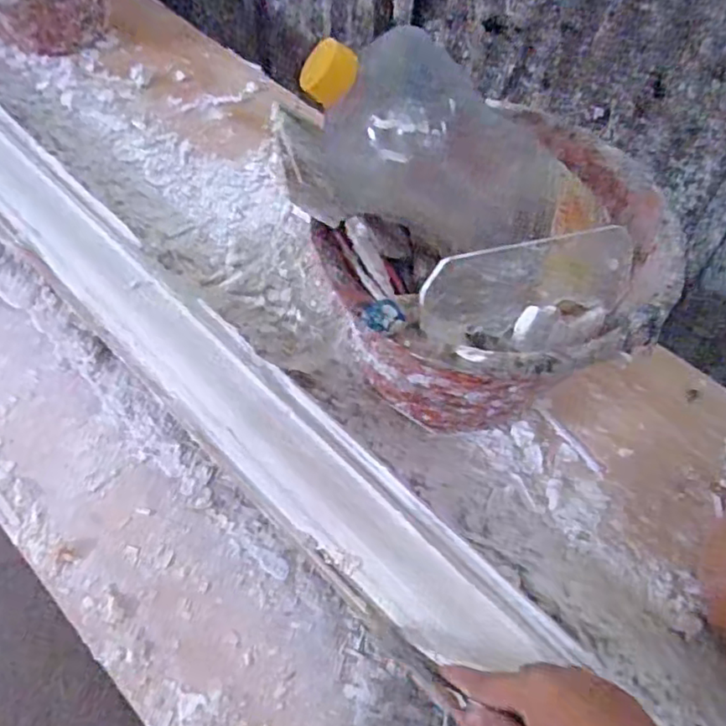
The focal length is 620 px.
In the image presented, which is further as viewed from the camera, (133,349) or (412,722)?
(133,349)

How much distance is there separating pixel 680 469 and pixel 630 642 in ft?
0.594

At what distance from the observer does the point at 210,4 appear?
5.318 ft

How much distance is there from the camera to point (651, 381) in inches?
25.29

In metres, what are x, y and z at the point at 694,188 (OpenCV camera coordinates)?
(0.533, -0.281, 1.003)

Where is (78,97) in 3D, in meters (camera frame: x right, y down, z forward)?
(-0.385, -0.359, 0.844)

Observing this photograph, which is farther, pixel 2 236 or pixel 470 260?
pixel 2 236

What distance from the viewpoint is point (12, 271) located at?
687mm

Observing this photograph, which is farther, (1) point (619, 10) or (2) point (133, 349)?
(1) point (619, 10)

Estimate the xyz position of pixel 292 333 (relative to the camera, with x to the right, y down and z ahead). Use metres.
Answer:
(-0.072, -0.031, 0.646)

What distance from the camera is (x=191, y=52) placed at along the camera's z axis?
0.963m

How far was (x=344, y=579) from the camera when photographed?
46.6cm

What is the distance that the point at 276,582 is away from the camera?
523 millimetres

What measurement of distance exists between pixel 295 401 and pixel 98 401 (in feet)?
0.666

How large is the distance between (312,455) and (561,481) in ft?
0.794

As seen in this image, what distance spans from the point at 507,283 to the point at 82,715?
47.26 inches

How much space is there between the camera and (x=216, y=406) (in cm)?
53.8

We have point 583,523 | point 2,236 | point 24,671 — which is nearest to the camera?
point 583,523

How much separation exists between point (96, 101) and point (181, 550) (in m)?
0.641

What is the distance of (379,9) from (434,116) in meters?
0.971

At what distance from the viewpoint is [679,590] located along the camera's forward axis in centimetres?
53.7

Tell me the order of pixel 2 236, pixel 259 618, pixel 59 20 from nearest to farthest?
pixel 259 618 < pixel 2 236 < pixel 59 20

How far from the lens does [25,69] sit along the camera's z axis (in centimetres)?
86.2
